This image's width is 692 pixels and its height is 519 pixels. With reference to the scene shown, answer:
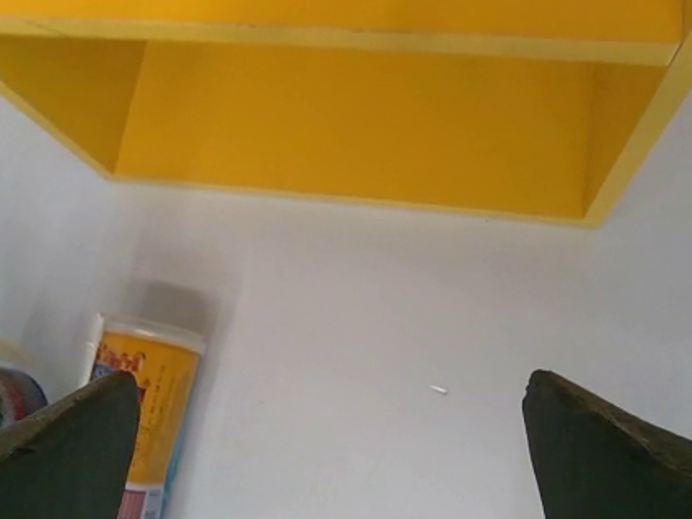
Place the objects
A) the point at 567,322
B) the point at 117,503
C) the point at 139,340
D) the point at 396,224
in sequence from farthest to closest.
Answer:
the point at 396,224
the point at 567,322
the point at 139,340
the point at 117,503

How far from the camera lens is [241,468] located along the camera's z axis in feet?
1.319

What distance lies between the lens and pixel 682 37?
0.235 m

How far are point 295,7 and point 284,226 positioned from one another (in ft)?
0.650

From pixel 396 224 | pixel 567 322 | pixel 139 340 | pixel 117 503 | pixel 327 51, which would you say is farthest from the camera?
pixel 327 51

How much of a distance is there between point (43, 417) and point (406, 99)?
0.377m

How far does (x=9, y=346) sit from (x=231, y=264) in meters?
0.168

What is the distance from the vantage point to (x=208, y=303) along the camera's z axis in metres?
0.438

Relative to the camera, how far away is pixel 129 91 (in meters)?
0.474

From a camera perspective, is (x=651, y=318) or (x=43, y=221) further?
(x=43, y=221)

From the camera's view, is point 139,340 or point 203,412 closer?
point 139,340

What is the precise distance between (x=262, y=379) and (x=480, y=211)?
0.179 m

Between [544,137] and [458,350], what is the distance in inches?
5.85

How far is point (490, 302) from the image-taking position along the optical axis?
40.9 centimetres

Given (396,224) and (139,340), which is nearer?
(139,340)

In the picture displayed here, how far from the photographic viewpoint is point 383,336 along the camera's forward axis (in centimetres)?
41.3

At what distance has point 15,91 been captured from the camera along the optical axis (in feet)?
1.181

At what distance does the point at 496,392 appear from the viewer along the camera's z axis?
1.286 feet

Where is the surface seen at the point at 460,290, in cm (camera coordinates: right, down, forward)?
(7.3, 2.1, 41.4)

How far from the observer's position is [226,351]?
42.6cm

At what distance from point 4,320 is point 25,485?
41.8cm

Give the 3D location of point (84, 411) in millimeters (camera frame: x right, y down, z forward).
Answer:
(-48, 28, 115)

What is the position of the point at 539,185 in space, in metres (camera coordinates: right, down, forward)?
(0.123, -0.046, 0.415)
